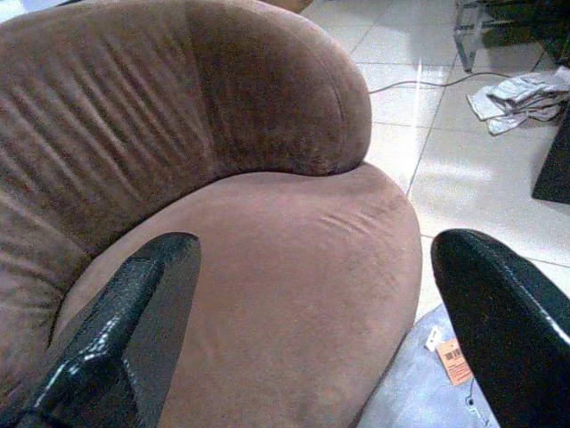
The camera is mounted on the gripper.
**Question:** Taking depth into account, what's the distance between pixel x=167, y=123 and pixel x=293, y=147?
a: 521 millimeters
b: 115 millimeters
c: 245 millimeters
**Answer:** c

**Question:** how far is it pixel x=333, y=207 to pixel x=323, y=192
a: 38 millimeters
b: 54 millimeters
**Answer:** b

**Question:** Is it the case that pixel x=293, y=147 is closer to the camera than pixel x=376, y=384?
a: Yes
b: No
**Answer:** b

**Question:** Please compare pixel x=333, y=207 and pixel x=548, y=290 and say which is nearer to the camera.
a: pixel x=333, y=207
b: pixel x=548, y=290
**Answer:** b

